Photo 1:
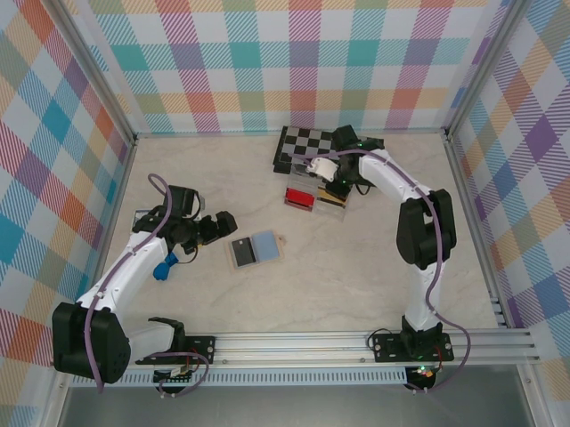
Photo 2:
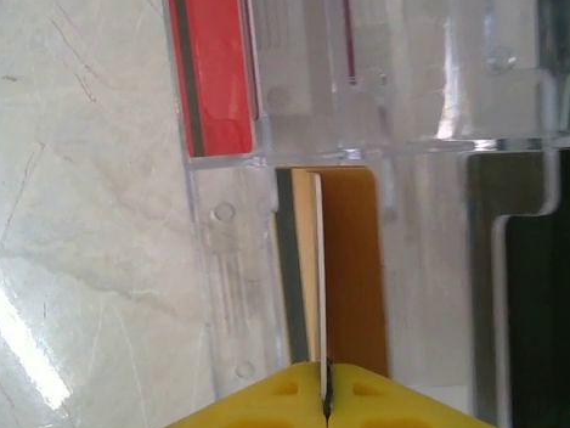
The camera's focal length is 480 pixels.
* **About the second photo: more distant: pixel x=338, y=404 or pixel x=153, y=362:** pixel x=153, y=362
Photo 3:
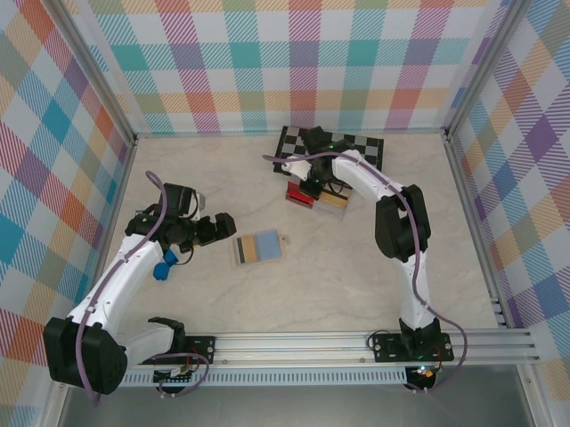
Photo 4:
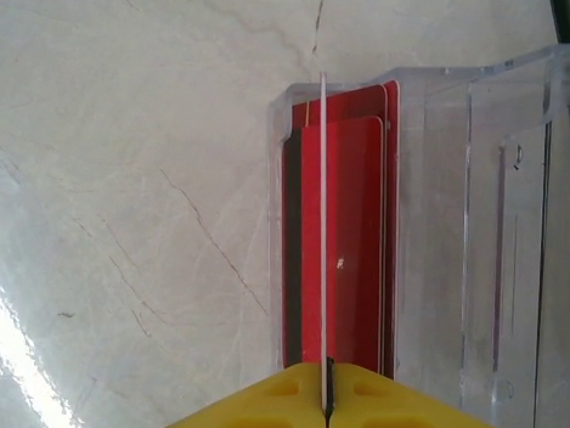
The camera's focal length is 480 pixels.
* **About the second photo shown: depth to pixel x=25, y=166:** 0.172 m
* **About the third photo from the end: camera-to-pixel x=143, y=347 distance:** 0.183 m
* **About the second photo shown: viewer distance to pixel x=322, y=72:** 0.163 m
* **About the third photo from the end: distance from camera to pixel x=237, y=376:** 0.185 m
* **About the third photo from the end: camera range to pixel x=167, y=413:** 0.187 m
